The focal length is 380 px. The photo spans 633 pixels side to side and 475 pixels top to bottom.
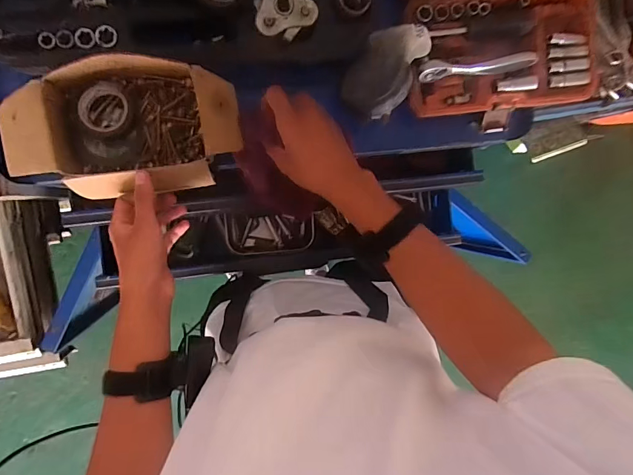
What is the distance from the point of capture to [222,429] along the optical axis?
0.944 ft

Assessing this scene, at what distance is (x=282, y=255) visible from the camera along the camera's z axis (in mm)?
669

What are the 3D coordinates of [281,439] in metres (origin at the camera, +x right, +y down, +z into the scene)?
(-0.025, 0.142, 0.274)

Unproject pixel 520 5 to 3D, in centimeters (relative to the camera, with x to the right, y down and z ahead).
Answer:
(25.7, -29.4, 48.9)

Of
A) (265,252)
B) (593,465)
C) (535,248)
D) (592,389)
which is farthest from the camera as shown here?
(535,248)

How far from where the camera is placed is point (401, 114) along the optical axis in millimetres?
527

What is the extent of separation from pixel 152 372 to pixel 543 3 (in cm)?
64.3

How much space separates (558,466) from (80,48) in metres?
0.555

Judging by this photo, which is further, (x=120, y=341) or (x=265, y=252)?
(x=265, y=252)

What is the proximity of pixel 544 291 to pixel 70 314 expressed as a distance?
6.466 feet

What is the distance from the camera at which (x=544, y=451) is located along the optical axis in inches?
9.85

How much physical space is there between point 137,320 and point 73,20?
336mm

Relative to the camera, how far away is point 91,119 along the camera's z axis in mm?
411

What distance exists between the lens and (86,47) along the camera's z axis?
0.404 meters

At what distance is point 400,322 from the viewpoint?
50.1 cm

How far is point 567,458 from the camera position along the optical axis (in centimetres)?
24.2

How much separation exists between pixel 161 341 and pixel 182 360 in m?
0.032

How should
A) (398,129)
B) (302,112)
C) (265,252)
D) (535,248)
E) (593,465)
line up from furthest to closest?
(535,248) → (265,252) → (398,129) → (302,112) → (593,465)

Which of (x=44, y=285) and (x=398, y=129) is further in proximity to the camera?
(x=44, y=285)

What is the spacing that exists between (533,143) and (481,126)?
0.657 m

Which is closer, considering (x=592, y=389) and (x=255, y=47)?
(x=592, y=389)

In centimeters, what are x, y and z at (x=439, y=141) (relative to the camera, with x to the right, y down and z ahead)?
(17.3, -13.7, 54.9)

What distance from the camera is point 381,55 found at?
0.457m
